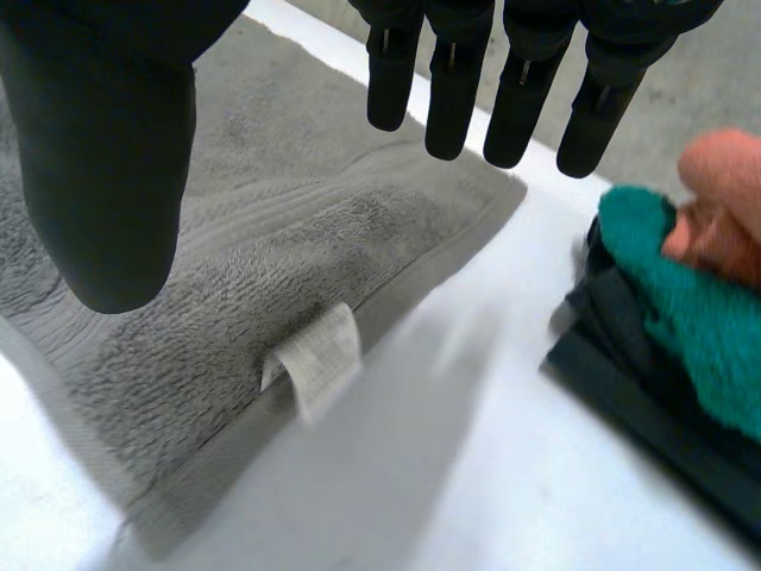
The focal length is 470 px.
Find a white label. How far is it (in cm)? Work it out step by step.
Position in the image: (314, 357)
Edges: (292, 336), (347, 387)
Size in pixels = √((347 − 292)² + (387 − 336)²) = 75 px
Actual size ≈ 3.2 cm
Depth = focal length × actual size ÷ size in pixels = 470 × 3.2 ÷ 75 = 20.1 cm
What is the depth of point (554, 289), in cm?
32.2
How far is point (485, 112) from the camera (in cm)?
61.7
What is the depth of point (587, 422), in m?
0.235
